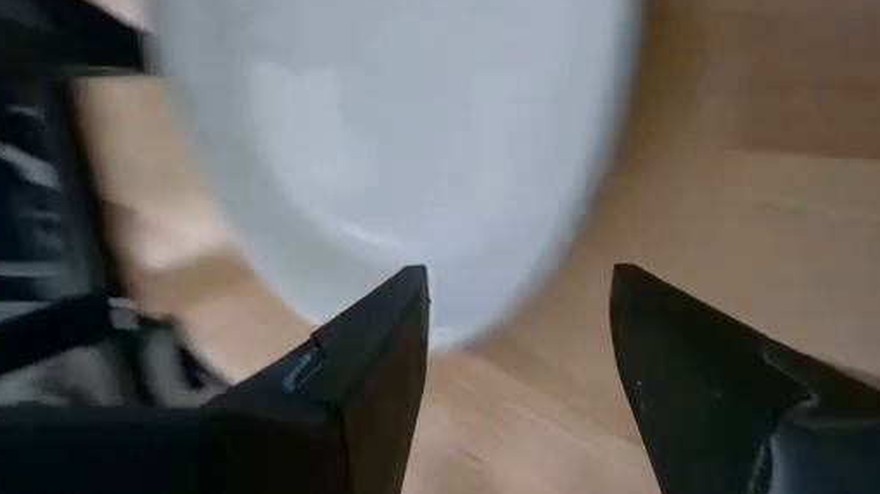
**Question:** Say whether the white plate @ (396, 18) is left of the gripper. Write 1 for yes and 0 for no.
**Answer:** 1

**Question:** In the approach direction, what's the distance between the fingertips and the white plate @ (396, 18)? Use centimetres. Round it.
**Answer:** 9 centimetres

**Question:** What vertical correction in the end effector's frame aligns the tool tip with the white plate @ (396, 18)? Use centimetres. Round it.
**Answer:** up: 5 centimetres

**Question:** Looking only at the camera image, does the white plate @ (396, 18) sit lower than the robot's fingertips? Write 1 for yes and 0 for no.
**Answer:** 0

